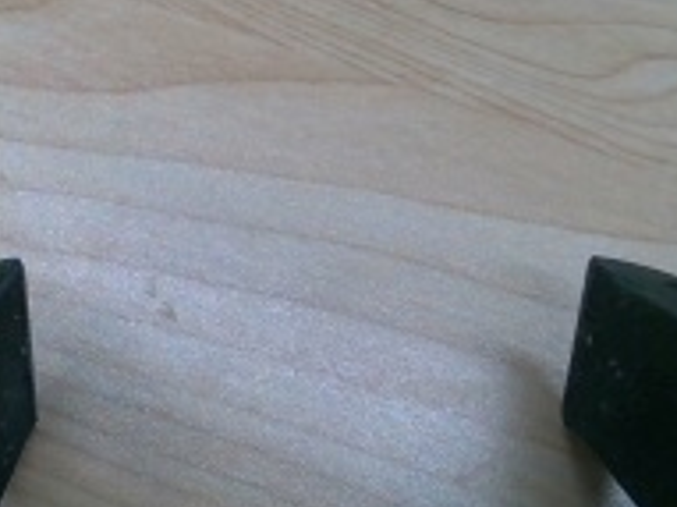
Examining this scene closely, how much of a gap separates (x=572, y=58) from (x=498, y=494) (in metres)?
0.08

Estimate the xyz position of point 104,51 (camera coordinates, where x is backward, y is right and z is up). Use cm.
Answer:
(-13.1, -4.1, 3.5)

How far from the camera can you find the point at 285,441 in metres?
0.10

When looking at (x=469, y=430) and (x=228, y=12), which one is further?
(x=228, y=12)

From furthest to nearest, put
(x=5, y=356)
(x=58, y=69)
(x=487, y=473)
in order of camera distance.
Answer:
(x=58, y=69), (x=487, y=473), (x=5, y=356)

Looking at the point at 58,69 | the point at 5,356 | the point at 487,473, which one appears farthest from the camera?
the point at 58,69

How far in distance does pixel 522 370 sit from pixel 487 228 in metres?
0.02

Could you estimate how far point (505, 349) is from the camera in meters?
0.11

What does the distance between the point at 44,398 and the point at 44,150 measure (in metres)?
0.04

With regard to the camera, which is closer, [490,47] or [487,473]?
[487,473]

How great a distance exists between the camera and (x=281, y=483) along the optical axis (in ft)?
0.32

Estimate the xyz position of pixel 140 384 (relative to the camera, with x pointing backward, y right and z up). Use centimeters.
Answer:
(-10.2, -2.7, -1.8)

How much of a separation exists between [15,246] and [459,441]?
0.07 m

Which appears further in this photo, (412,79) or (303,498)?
(412,79)

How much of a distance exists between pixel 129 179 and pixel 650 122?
8.6 centimetres

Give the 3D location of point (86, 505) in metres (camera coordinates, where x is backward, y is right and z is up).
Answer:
(-0.093, -0.032, -0.032)

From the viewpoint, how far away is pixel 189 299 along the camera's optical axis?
4.30 inches

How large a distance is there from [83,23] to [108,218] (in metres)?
0.04

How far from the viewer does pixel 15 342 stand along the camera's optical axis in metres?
0.08

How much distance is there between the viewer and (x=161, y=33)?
13.4 centimetres

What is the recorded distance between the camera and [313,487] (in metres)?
0.10

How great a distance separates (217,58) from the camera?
132mm

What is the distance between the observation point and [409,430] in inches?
4.07
